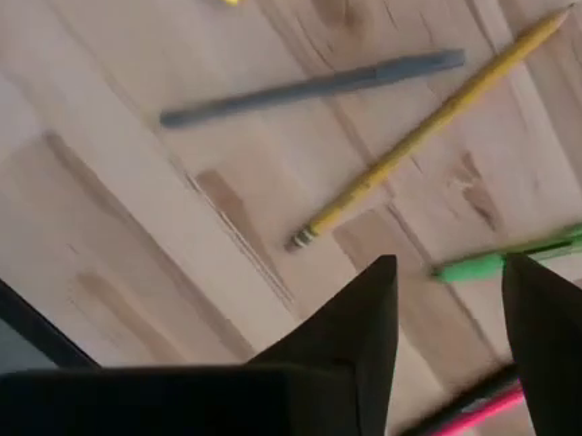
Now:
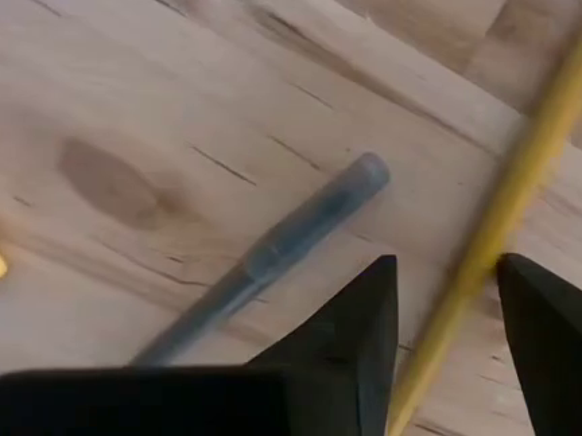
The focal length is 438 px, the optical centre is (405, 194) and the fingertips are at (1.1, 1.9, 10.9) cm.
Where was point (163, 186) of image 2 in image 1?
[355, 9]
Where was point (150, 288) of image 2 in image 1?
[304, 56]
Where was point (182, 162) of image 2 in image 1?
[373, 6]
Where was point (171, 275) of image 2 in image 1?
[322, 55]
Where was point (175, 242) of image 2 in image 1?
[337, 40]
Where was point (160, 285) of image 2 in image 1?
[311, 57]
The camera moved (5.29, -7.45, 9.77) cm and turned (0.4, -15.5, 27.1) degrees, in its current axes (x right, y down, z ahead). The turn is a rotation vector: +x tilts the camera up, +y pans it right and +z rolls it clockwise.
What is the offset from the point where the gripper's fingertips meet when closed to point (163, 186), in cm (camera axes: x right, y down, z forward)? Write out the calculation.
In image 1: (355, 9)
Lens distortion: small
With the camera's turn undone = (355, 9) rotated by (-0.4, 15.5, -27.1) degrees = (393, 31)
Shift in x = 393 - 163 = 230 px
Pixels from centre = 393 - 405 = -12 px
Depth = (focal length * move right - pixels from centre * move ahead) / shift = (438 * 5.29 - (-12) * 9.77) / 230 = (2317.02 - (-117.24)) / 230 = 2434.26 / 230 = 10.6 cm
Right of the camera = (x - centre x) * depth / focal length = (163 - 405) * 10.6 / 438 = -5.9 cm
Down from the camera = (y - centre y) * depth / focal length = (186 - 194) * 10.6 / 438 = -0.2 cm
From the fingertips = (right, down, depth) - fingertips = (-5.9, -0.2, 10.6) - (1.1, 1.9, 10.9) = (-7.0, -2.1, -0.3) cm
Between the fingers? no
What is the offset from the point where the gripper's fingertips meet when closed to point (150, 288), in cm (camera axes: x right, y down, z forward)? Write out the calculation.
In image 1: (304, 56)
Lens distortion: small
With the camera's turn undone = (304, 56) rotated by (-0.4, 15.5, -27.1) degrees = (372, 97)
Shift in x = 372 - 150 = 222 px
Pixels from centre = 372 - 405 = -33 px
Depth = (focal length * move right - pixels from centre * move ahead) / shift = (438 * 5.29 - (-33) * 9.77) / 222 = (2317.02 - (-322.41)) / 222 = 2639.43 / 222 = 11.9 cm
Right of the camera = (x - centre x) * depth / focal length = (150 - 405) * 11.9 / 438 = -6.9 cm
Down from the camera = (y - centre y) * depth / focal length = (288 - 194) * 11.9 / 438 = 2.6 cm
From the fingertips = (right, down, depth) - fingertips = (-6.9, 2.6, 11.9) - (1.1, 1.9, 10.9) = (-8.0, 0.7, 1.0) cm
Between the fingers? no
